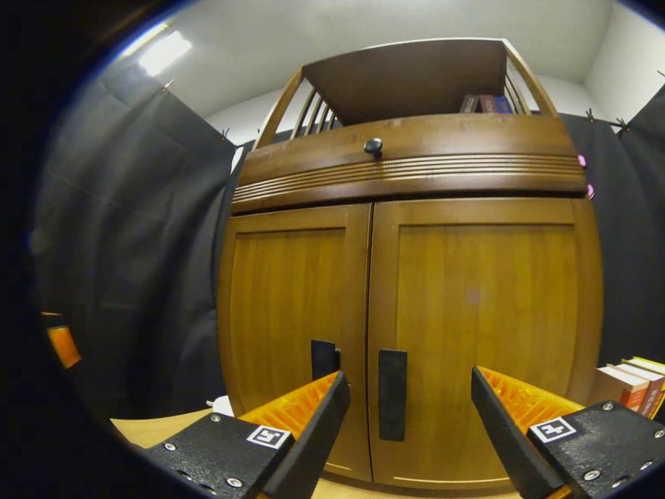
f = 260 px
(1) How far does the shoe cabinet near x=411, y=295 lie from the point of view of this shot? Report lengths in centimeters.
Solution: 28.2 centimeters.
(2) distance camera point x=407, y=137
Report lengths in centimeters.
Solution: 34.2 centimeters.
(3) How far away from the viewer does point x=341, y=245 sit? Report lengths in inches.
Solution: 13.4 inches.
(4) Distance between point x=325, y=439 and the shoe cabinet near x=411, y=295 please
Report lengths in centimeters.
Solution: 22.0 centimeters.
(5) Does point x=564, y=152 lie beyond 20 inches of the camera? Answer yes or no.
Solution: No.
